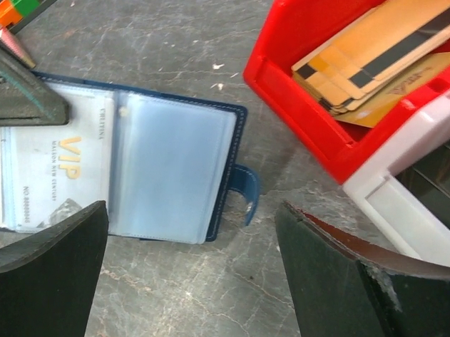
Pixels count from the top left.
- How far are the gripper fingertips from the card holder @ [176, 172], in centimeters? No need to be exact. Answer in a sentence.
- The gap from the gripper tips to the card holder @ [176, 172] is around 5 cm.
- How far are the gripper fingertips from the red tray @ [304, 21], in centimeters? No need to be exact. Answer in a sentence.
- The gap from the gripper tips to the red tray is around 17 cm.
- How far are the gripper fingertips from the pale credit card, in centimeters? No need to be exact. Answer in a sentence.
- The gap from the gripper tips to the pale credit card is around 9 cm.
